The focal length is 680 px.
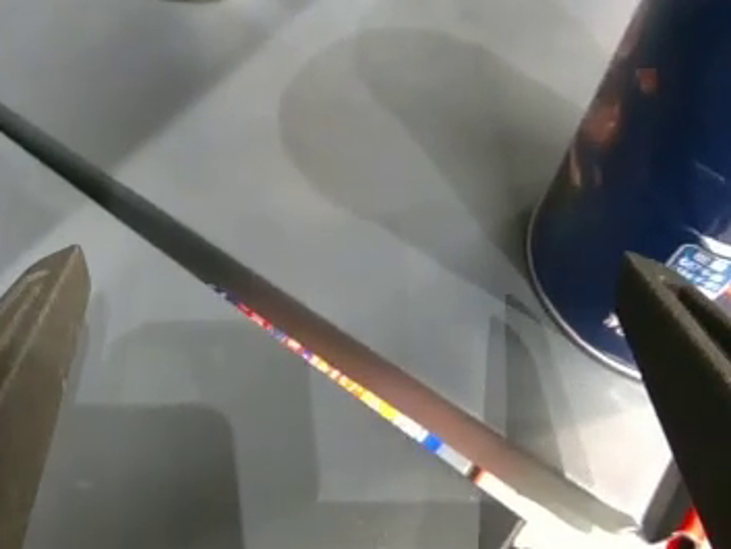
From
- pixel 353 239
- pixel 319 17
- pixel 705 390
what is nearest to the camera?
pixel 705 390

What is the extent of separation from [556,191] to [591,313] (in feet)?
0.094

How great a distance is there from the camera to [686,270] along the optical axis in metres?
0.131

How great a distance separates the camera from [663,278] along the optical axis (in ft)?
0.400

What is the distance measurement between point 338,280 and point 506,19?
0.365ft

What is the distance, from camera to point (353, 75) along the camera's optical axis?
0.683 ft

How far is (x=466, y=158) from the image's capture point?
194 millimetres

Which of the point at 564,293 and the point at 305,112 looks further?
the point at 305,112

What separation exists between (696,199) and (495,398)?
2.41 inches

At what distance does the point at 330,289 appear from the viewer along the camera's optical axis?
16.9 cm

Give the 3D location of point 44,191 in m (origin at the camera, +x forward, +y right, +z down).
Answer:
(0.179, -0.087, -0.023)

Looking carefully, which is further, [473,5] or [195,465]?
[473,5]

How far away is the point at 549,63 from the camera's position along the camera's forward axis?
0.216 metres

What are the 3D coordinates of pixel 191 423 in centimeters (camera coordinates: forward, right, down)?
(14.9, -3.9, 3.3)

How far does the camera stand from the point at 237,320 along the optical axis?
0.538 feet

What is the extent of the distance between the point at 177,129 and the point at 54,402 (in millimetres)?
108

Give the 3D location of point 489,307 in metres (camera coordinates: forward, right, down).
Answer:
(0.170, 0.030, 0.008)

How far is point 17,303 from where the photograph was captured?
102 mm

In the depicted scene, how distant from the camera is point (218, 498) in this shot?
141 mm

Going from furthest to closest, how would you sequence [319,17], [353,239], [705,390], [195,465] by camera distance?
1. [319,17]
2. [353,239]
3. [195,465]
4. [705,390]

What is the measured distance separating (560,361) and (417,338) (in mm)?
33
